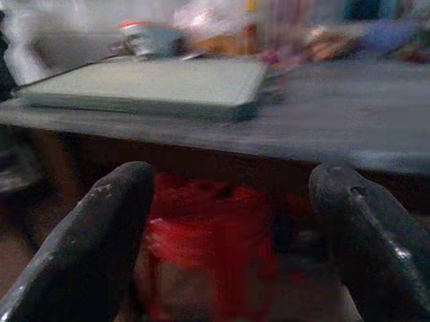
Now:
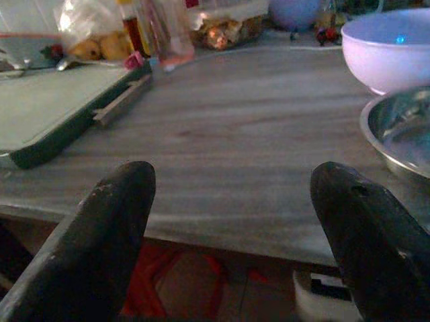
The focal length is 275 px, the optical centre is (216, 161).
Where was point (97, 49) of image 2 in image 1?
[218, 46]
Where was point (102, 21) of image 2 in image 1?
[230, 24]
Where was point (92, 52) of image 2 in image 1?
[213, 48]
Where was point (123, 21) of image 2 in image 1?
[248, 25]
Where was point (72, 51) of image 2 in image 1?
[196, 45]
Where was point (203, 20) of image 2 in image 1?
[316, 34]
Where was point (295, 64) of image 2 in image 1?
[403, 75]
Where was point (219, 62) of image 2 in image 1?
[330, 68]
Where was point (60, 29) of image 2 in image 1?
[189, 25]
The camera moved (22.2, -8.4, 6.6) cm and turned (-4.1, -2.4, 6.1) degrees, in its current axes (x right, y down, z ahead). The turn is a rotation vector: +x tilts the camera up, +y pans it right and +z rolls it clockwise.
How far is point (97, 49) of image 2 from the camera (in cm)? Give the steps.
Match in image 1: (218, 46)
Lens distortion: small
Without the rotation = (218, 46) rotated by (4.1, 2.4, -6.1) degrees = (216, 22)
Shift in x = 216 - 97 = 119 px
Pixels from centre = 216 - 216 = 0 px
Depth = (focal length × move right - pixels from centre × move ahead) / shift = (275 × 22.2 - 0 × 6.6) / 119 = (6105 - 0) / 119 = 6105 / 119 = 51.3 cm
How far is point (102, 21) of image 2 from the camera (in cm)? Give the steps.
Match in image 1: (230, 24)
Lens distortion: small
Without the rotation = (230, 24) rotated by (4.1, 2.4, -6.1) degrees = (226, -3)
Shift in x = 226 - 102 = 124 px
Pixels from centre = 226 - 216 = 10 px
Depth = (focal length × move right - pixels from centre × move ahead) / shift = (275 × 22.2 - 10 × 6.6) / 124 = (6105 - 66) / 124 = 6039 / 124 = 48.7 cm
